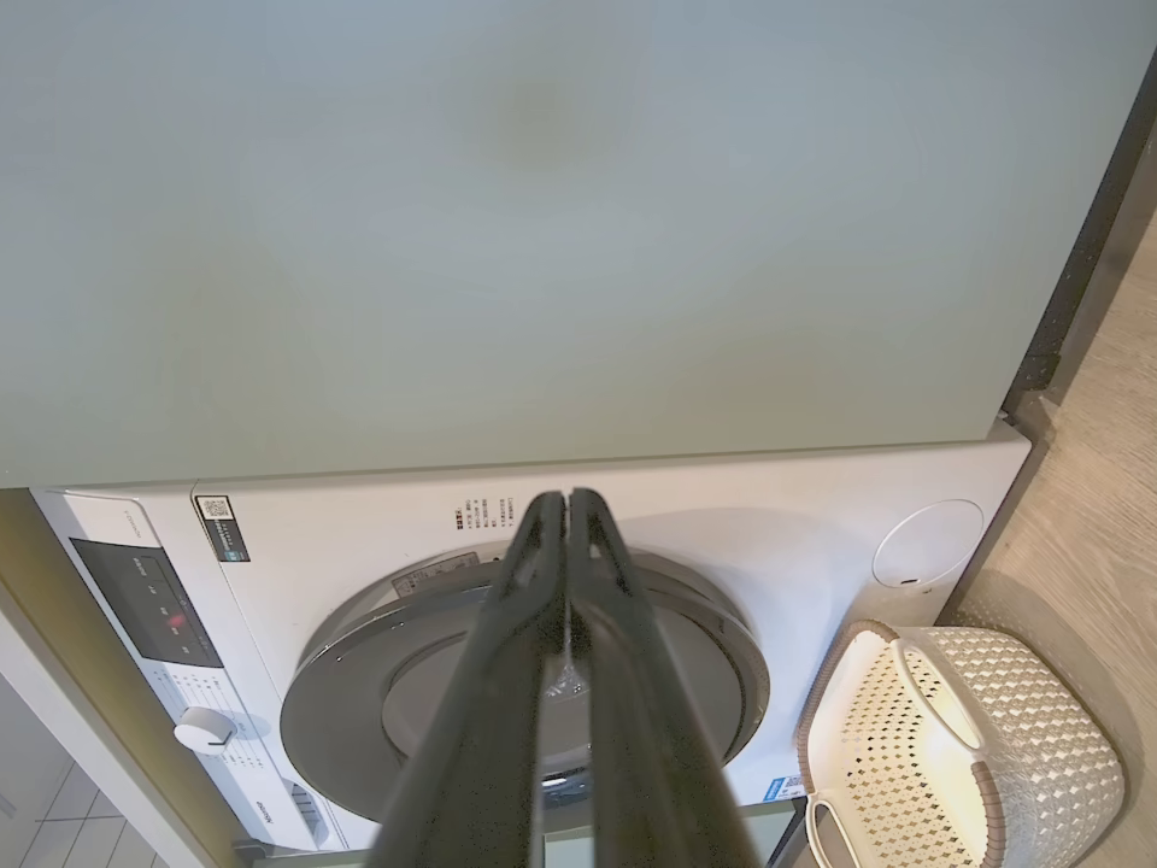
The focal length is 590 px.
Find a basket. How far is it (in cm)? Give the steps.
Pixel: (937, 797)
Edge pixels: (800, 744), (1109, 744)
Span in the image = 1109 − 800 = 309 px
True span ≈ 30.0 cm
Depth = focal length × true span ÷ span in the image = 590 × 30.0 ÷ 309 = 57.3 cm
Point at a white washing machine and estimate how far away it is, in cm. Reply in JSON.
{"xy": [288, 588], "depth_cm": 46.1}
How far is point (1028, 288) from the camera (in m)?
0.41
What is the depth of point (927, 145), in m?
0.34
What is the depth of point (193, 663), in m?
0.50
